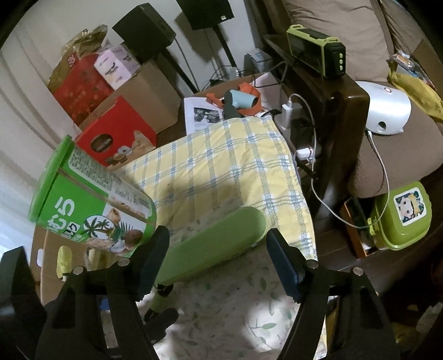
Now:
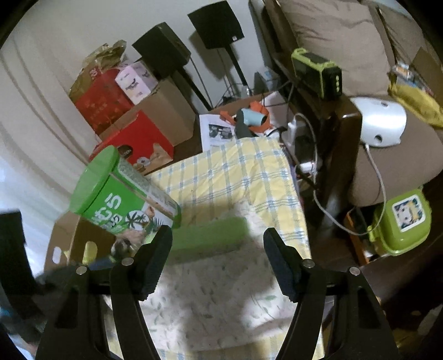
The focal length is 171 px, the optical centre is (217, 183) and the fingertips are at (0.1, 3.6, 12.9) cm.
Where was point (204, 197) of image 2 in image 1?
[183, 192]
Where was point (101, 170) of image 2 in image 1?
[50, 166]
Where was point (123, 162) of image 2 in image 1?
[77, 155]
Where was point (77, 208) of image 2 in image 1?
[30, 217]
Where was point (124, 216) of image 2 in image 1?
[81, 224]
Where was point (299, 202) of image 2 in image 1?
[304, 198]
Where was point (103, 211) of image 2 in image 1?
[56, 220]
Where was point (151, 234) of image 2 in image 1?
[120, 242]
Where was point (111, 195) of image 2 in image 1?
[62, 200]
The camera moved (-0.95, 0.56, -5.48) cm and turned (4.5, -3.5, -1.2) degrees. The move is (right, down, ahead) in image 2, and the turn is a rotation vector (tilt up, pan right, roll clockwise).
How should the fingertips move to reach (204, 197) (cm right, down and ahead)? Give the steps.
In image 1: (183, 192)
Lens distortion: small
Without the rotation = (183, 192) rotated by (-4.5, 3.5, 1.2) degrees = (193, 205)
Parallax in x = 193 - 204 = -11 px
Pixels from centre = 193 - 217 = -24 px
Depth = (focal length * move right - pixels from centre * move ahead) / parallax = (171 * (-0.95) - (-24) * (-5.48)) / (-11) = (-162.45 - 131.52) / (-11) = -293.97 / (-11) = 26.7 cm
Right of the camera = (x - centre x) * depth / focal length = (204 - 217) * 26.7 / 171 = -2.0 cm
Down from the camera = (y - centre y) * depth / focal length = (197 - 183) * 26.7 / 171 = 2.2 cm
From the fingertips = (right, down, depth) - fingertips = (-2.0, 2.2, 26.7) - (0.1, 3.6, 12.9) = (-2.1, -1.4, 13.8) cm
Is that point where the fingertips would close? no
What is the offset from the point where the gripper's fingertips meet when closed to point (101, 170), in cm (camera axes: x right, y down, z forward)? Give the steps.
In image 1: (50, 166)
Lens distortion: too large to triangulate
Depth ≈ 15.7 cm
Right of the camera ≈ -12.9 cm
Down from the camera ≈ -1.5 cm
From the fingertips = (right, down, depth) - fingertips = (-12.9, -1.5, 15.7) - (0.1, 3.6, 12.9) = (-13.0, -5.1, 2.8) cm
Is that point where the fingertips would close? no
